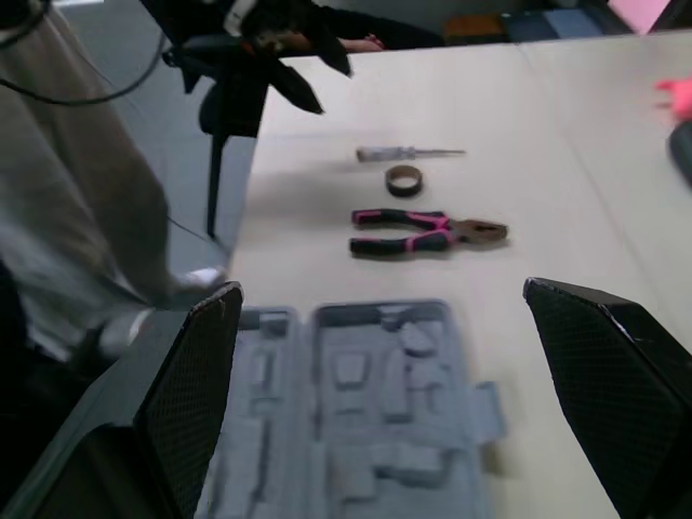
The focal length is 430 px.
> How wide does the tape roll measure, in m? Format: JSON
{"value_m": 0.040}
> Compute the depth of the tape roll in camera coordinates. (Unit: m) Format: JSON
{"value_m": 0.480}
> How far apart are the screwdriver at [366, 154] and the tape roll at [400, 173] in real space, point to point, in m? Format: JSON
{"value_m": 0.052}
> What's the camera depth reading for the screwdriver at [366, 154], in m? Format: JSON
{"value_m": 0.502}
